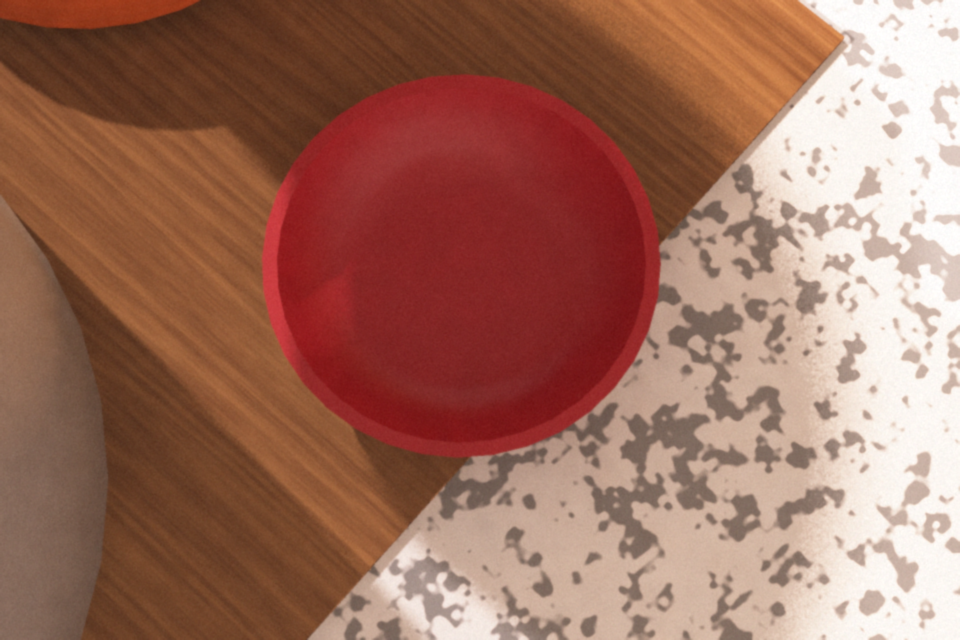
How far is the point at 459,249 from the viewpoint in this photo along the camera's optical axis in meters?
0.38

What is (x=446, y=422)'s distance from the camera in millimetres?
362

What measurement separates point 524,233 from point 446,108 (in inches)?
1.22

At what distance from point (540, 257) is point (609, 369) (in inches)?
1.33

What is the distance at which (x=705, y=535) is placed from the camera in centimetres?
36.9

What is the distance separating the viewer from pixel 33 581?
314mm

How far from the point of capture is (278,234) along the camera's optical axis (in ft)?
1.19

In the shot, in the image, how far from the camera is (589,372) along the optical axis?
0.36 metres

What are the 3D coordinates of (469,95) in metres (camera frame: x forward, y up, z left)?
(0.373, 0.047, 0.002)

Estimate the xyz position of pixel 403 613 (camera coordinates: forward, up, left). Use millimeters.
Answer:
(365, -60, 16)

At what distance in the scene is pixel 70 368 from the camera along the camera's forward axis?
34.3 cm

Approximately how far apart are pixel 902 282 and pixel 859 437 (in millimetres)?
35

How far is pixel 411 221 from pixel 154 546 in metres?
0.09

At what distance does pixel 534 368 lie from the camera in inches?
14.60

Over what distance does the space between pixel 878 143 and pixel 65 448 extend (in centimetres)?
18.5

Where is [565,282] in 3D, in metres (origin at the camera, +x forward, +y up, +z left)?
(0.376, 0.008, -0.018)

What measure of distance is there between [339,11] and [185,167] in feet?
0.16

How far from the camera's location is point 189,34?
1.295 feet

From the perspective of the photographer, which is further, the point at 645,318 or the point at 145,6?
the point at 145,6
